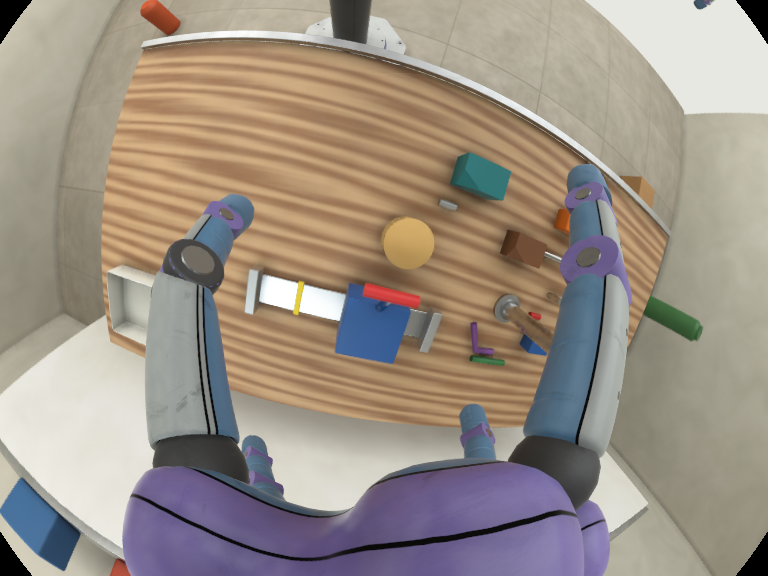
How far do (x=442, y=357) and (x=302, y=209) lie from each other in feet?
1.451

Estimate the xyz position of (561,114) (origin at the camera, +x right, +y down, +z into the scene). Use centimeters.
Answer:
(106.7, -104.3, 117.0)

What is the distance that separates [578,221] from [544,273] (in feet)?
1.925

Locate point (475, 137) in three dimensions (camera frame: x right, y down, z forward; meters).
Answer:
(0.182, -0.299, 0.467)

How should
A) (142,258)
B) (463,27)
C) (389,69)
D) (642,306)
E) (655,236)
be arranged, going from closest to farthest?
(389,69) < (142,258) < (655,236) < (642,306) < (463,27)

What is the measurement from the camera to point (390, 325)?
46.8 cm

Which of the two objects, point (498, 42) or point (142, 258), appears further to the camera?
point (498, 42)

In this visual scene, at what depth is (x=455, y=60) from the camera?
1044mm

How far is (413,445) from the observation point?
37.79 inches

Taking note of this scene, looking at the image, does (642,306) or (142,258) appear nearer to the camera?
(142,258)

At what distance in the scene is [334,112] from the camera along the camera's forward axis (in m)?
0.428

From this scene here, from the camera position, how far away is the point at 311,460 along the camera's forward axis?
767 mm

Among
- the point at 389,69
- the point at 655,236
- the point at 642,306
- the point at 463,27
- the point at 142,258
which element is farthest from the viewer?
the point at 463,27

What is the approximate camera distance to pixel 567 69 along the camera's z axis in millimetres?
1065

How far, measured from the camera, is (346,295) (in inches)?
19.89

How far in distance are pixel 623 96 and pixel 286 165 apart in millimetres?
2424

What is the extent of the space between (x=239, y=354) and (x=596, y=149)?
7.026 ft

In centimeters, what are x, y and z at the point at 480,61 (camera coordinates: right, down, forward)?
(51.7, -121.4, 105.0)

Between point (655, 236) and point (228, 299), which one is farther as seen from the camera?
point (655, 236)

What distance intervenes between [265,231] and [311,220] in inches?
3.68

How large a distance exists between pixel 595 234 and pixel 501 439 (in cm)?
134.4

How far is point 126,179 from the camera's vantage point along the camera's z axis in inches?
15.55

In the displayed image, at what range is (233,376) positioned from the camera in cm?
57.5
